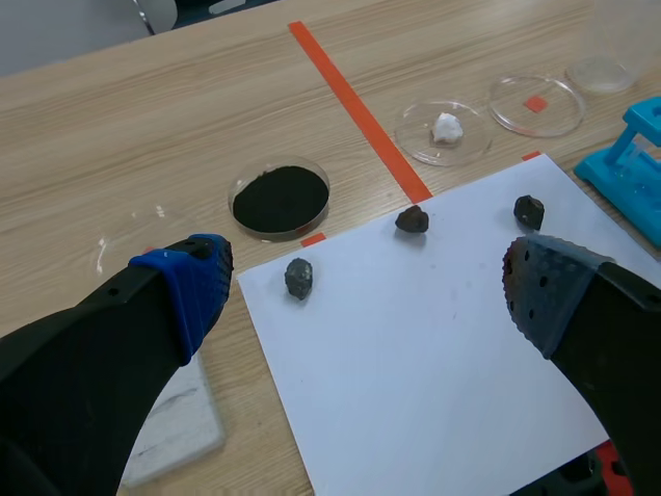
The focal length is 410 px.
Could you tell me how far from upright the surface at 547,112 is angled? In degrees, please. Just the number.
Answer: 89
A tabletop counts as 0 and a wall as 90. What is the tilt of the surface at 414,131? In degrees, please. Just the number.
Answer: 0
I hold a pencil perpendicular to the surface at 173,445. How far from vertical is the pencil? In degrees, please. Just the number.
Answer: 1
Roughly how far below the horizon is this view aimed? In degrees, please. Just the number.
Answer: 56
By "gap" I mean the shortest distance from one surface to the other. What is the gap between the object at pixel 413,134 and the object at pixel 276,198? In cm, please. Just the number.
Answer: 8.1
